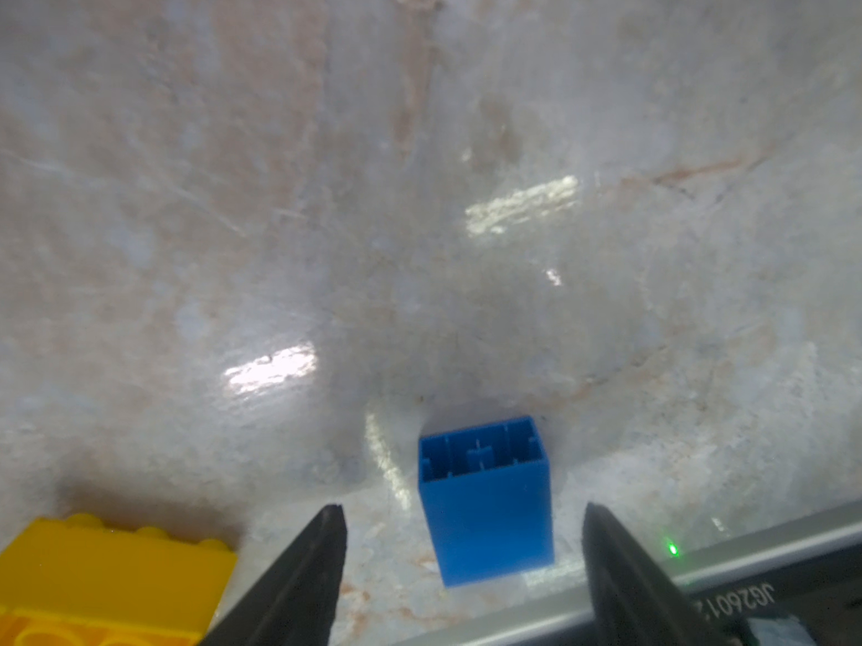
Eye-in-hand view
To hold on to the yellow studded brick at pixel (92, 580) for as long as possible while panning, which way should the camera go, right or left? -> Left
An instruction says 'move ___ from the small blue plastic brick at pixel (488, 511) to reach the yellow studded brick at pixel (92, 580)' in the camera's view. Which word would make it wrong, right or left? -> Right
